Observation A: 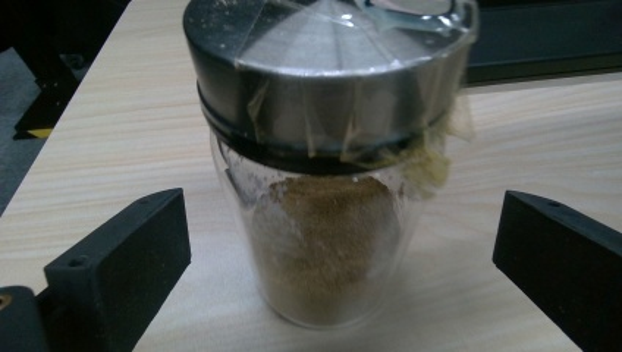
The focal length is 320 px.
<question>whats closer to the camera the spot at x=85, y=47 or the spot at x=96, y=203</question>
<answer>That's the spot at x=96, y=203.</answer>
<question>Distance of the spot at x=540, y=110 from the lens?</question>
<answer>I'd say 22.9 cm.</answer>
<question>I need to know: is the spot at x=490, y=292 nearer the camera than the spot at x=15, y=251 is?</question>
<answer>Yep.</answer>
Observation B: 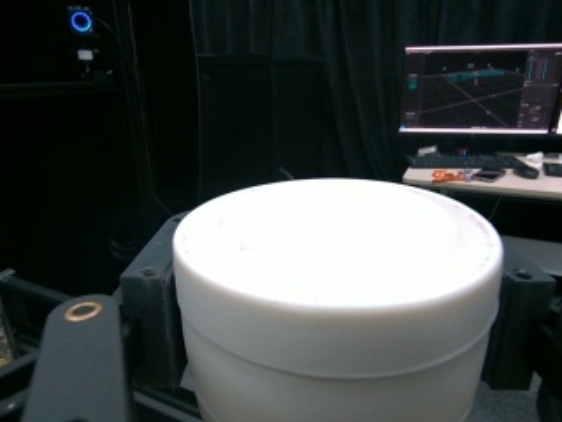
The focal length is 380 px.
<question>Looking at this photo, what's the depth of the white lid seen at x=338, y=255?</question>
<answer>Around 6.6 cm.</answer>
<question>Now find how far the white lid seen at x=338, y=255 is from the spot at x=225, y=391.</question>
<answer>It's about 3.0 cm.</answer>
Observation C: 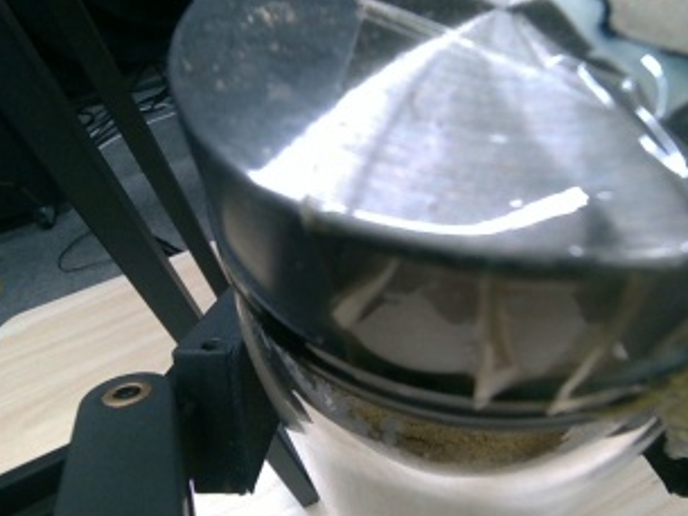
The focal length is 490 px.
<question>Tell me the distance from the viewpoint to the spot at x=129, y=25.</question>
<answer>Close to 186.6 cm.</answer>
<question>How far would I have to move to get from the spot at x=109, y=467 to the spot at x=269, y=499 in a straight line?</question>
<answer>Just about 26.9 cm.</answer>
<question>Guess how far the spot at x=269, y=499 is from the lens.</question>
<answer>It's 29.9 cm away.</answer>
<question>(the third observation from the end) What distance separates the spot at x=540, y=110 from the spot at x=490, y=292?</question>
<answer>Just about 16.0 cm.</answer>
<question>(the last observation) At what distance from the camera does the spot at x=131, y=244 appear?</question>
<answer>Maybe 12.1 cm.</answer>
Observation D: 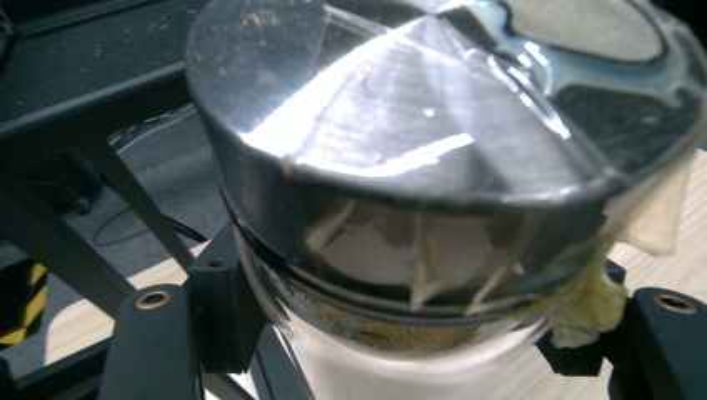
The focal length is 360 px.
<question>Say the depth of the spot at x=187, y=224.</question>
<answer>Roughly 137.8 cm from the viewpoint.</answer>
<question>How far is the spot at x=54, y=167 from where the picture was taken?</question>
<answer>131.5 cm, roughly.</answer>
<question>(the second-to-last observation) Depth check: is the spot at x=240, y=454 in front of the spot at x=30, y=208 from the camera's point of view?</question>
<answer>Yep.</answer>
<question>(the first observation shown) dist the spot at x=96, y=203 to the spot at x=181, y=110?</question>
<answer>Looks like 9.0 cm.</answer>
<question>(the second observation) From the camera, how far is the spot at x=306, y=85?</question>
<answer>167.9 cm, roughly.</answer>
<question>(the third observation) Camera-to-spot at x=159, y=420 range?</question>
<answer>It's 6.6 cm away.</answer>
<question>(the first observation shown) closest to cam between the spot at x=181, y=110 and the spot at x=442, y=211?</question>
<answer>The spot at x=442, y=211 is nearer.</answer>
